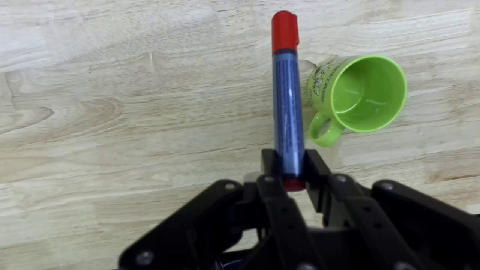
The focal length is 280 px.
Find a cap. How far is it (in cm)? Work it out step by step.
Location: (283, 32)
Edge pixels: (271, 32), (298, 32)
Apparent size = 298 - 271 = 27 px
True size: about 1.8 cm
Depth = focal length * true size / apparent size = 280 * 1.8 / 27 = 18.7 cm
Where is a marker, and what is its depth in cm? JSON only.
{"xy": [288, 104], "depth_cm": 16.7}
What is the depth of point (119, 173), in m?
0.413
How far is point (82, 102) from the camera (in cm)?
38.3
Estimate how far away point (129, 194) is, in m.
0.423
